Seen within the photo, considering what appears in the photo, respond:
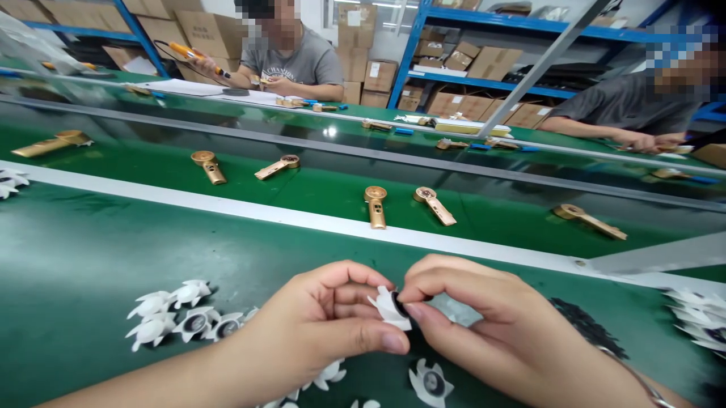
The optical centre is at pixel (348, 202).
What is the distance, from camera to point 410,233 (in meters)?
0.297

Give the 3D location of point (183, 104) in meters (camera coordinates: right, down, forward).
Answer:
(-0.706, -0.559, 0.754)

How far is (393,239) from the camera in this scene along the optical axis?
0.938ft

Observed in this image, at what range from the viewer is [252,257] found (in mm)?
251

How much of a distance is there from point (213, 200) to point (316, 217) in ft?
0.641

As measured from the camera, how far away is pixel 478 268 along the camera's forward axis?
12.2cm

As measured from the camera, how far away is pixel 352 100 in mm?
1922

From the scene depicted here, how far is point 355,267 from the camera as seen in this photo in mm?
146

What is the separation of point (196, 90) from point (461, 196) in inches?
47.78

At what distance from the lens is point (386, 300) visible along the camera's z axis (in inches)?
4.93

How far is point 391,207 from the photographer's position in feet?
1.249

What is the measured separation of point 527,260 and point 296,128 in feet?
4.537

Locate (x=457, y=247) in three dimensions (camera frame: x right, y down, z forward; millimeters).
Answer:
(172, 94, 276)

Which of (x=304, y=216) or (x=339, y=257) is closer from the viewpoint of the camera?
(x=339, y=257)

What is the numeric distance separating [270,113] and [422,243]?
0.996m

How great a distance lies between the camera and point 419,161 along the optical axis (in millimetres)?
573

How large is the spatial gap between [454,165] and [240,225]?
2.059 ft

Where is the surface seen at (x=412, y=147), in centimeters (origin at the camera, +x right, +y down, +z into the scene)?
(66.5, -75.7, 182.1)

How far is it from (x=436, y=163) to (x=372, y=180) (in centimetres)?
27.7
